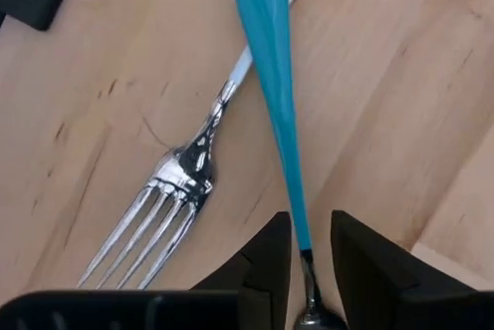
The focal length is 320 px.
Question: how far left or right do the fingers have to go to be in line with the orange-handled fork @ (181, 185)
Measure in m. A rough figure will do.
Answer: Left by 0.05 m.

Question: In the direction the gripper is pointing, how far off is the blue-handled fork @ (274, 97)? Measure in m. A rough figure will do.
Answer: Around 0.02 m.

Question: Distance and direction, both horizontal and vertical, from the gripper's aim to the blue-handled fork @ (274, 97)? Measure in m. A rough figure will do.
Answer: Left by 0.01 m; up by 0.04 m.

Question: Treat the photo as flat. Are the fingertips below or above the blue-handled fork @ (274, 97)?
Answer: Below.

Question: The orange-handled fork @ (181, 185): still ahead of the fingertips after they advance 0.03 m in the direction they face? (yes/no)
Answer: No.

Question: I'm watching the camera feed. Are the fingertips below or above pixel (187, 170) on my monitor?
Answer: Below.

